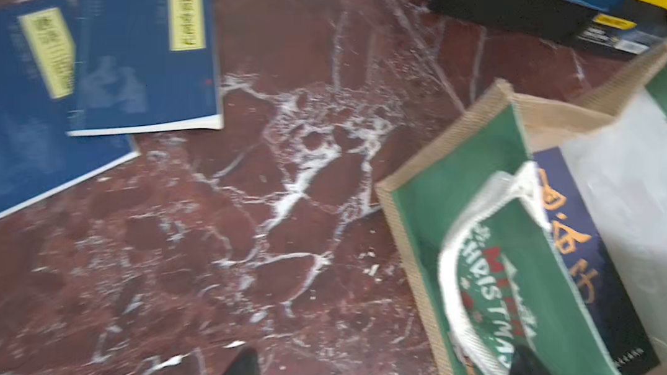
Would cropping away the right half of this picture keep the part of the canvas bag @ (493,137) in view? Return JSON. Answer: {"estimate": "no"}
Which side edge of the frame is the navy book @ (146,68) closest to: left or right? Return JSON. Answer: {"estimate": "left"}
